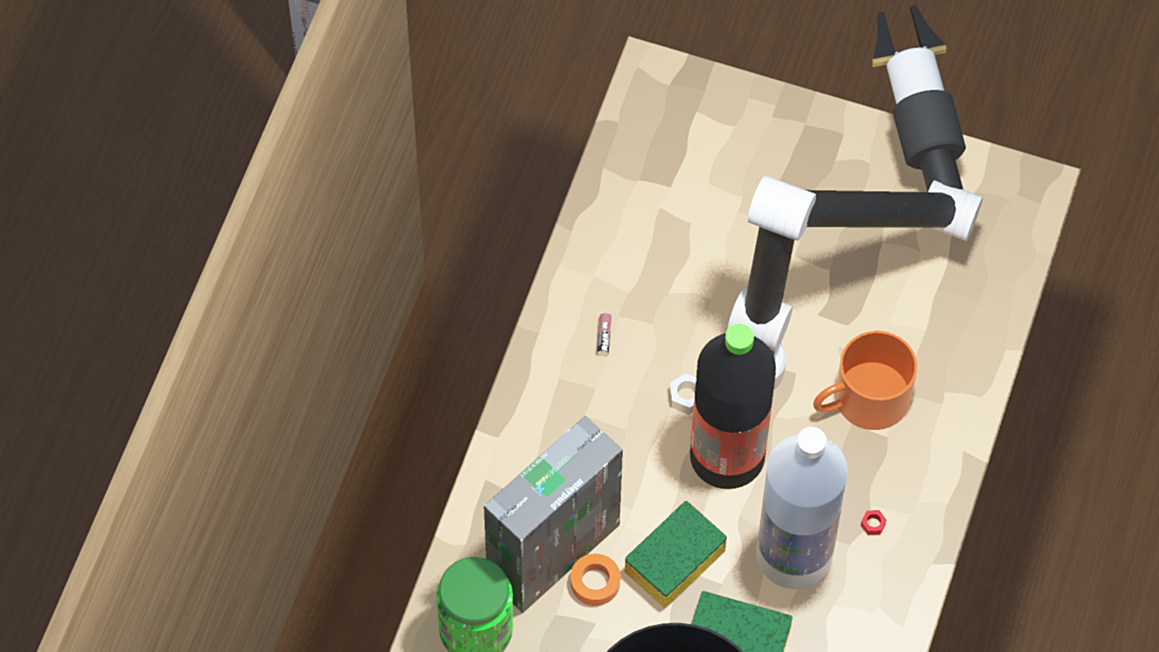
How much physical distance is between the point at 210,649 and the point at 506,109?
1136 millimetres

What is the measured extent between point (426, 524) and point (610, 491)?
3.534 ft

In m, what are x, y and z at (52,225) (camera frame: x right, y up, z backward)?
(-0.771, 0.147, -5.296)

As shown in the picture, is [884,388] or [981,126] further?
[981,126]

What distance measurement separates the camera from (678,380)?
422.0 cm

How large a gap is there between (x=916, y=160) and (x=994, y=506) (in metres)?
0.99

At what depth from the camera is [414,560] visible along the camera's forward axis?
5.06 metres

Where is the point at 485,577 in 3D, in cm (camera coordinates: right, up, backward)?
(-10.4, -27.8, -399.8)

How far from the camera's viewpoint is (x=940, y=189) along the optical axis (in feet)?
13.76

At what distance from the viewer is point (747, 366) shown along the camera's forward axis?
12.947 feet

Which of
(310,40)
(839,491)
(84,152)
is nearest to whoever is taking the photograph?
(839,491)

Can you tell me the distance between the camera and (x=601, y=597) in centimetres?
409.9

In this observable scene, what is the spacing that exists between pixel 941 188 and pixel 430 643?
0.79 metres

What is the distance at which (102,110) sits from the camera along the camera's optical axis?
5.38 metres

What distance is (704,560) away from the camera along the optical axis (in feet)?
13.45

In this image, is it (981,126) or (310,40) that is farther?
(981,126)

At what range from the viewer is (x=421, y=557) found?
16.615 feet
